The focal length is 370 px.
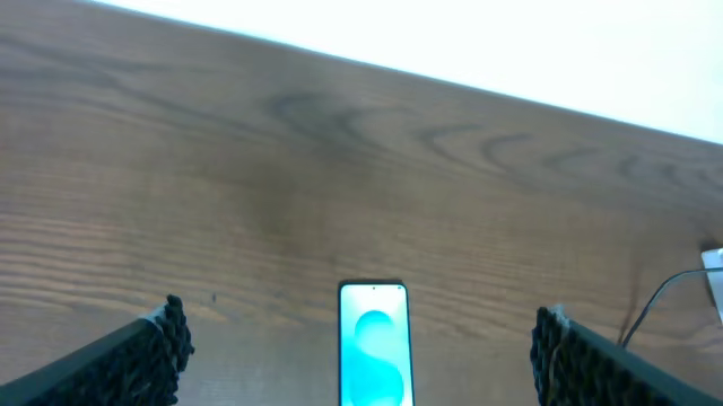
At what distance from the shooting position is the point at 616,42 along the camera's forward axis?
0.45 meters

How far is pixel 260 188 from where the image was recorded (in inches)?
16.02

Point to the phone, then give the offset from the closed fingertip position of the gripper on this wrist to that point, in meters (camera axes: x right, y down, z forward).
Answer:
[374, 344], offset (0.011, 0.109, 0.275)

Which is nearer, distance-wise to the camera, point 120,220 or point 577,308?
point 120,220

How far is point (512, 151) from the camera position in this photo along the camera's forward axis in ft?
1.70

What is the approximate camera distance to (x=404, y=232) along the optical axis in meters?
0.43

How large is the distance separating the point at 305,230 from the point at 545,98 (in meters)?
0.42

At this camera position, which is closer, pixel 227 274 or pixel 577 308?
pixel 227 274

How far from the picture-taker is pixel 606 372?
0.235 feet

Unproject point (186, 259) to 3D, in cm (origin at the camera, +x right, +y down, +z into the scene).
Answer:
(-17.6, 5.6, 36.2)

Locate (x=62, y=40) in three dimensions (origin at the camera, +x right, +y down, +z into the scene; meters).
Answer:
(-0.340, -0.184, 0.409)

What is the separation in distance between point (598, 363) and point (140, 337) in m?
0.10

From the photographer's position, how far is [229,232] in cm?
38.2

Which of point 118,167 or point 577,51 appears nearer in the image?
point 118,167

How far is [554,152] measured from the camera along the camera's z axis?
53.7 centimetres

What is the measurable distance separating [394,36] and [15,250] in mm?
455

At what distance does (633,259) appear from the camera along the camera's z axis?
0.51 meters

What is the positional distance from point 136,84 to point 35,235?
18.8 cm
